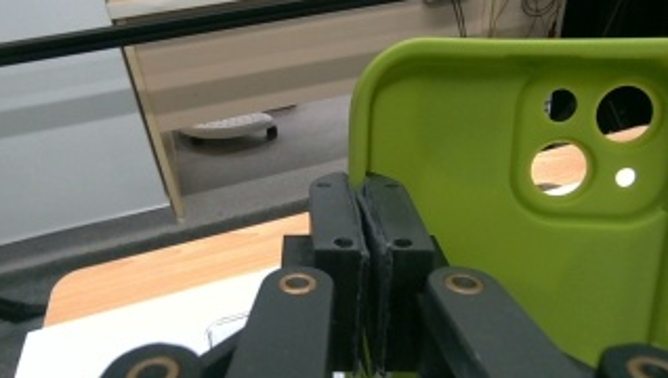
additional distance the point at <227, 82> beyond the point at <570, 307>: 1.27 metres.
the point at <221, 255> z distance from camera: 0.48 metres.
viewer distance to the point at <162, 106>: 1.36 metres.
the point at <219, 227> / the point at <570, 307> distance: 1.46 metres.
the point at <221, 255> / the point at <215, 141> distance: 1.63 metres.
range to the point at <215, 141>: 2.03 metres.
